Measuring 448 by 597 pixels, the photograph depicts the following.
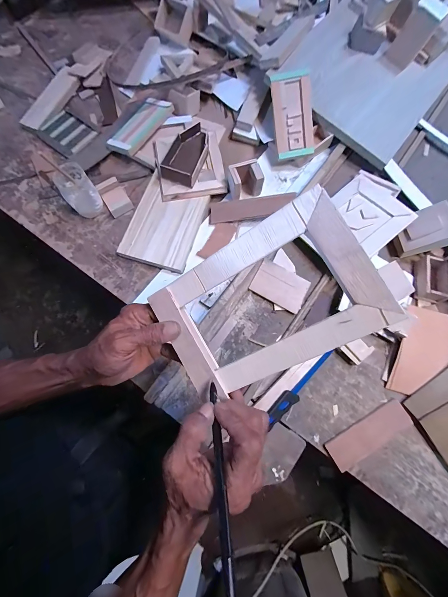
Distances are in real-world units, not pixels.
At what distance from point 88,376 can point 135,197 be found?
46.1 cm

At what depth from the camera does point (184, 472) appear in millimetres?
210

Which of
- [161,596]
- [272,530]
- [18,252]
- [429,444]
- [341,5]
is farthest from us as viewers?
[18,252]

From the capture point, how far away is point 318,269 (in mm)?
540

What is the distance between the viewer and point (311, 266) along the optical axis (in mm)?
546

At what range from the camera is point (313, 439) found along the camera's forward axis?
46.9cm

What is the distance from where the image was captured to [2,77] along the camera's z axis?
0.672 m

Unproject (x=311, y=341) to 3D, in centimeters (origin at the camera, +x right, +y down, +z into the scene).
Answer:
(8.1, 3.9, 23.4)

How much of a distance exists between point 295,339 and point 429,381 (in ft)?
1.363

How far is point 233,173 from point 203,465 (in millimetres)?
529

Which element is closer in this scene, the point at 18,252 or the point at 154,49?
the point at 154,49

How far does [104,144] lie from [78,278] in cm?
92.9

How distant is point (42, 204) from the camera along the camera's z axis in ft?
1.892

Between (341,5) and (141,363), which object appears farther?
(341,5)

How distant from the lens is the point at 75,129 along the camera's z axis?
2.018ft

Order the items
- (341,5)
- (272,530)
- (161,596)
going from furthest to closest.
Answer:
(272,530) > (341,5) > (161,596)

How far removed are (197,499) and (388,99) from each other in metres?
0.875

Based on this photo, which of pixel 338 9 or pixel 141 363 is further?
pixel 338 9

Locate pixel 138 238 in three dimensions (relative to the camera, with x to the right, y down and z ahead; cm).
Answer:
(-18.3, -12.8, 54.4)

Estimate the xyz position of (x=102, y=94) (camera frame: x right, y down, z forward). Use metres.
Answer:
(-0.318, -0.536, 0.670)

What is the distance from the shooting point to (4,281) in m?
1.305

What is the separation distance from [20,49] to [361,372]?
1.185 meters

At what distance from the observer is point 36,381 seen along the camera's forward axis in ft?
0.918
